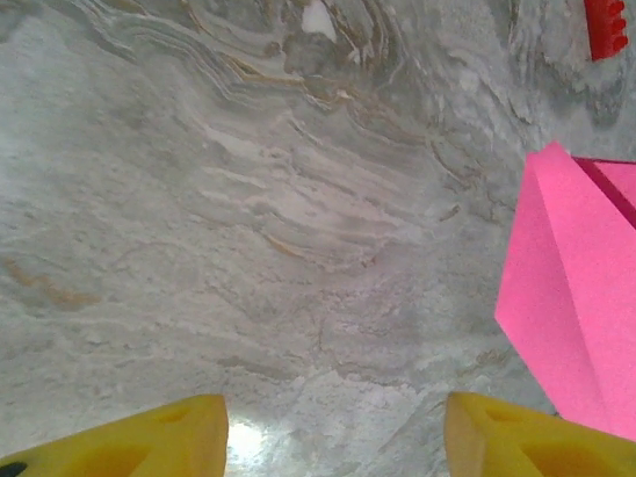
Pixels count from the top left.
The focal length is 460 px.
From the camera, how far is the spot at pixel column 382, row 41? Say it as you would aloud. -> Twenty-five centimetres.
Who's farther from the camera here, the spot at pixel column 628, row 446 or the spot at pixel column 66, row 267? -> The spot at pixel column 66, row 267.
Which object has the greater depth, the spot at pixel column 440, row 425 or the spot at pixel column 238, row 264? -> The spot at pixel column 440, row 425.
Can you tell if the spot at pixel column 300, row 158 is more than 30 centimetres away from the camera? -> Nope.
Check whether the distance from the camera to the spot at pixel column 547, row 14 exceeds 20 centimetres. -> Yep.
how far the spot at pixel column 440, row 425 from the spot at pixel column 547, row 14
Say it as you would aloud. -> Thirty-four centimetres.
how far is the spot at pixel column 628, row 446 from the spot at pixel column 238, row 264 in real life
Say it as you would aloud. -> Sixteen centimetres.
